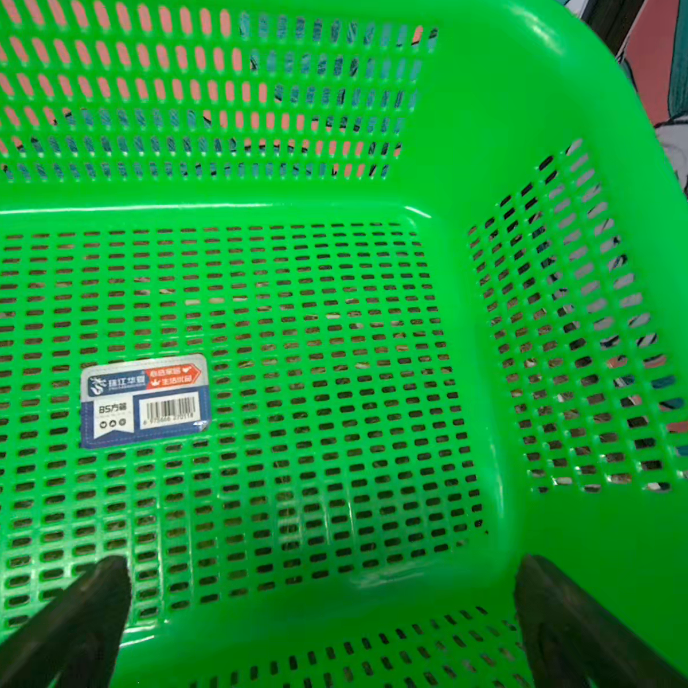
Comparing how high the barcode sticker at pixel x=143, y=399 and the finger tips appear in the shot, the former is higher.
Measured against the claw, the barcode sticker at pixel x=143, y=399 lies left.
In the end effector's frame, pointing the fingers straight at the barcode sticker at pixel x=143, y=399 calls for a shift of 9.5 cm left and 2.4 cm down.
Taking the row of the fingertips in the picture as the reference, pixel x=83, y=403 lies above it.
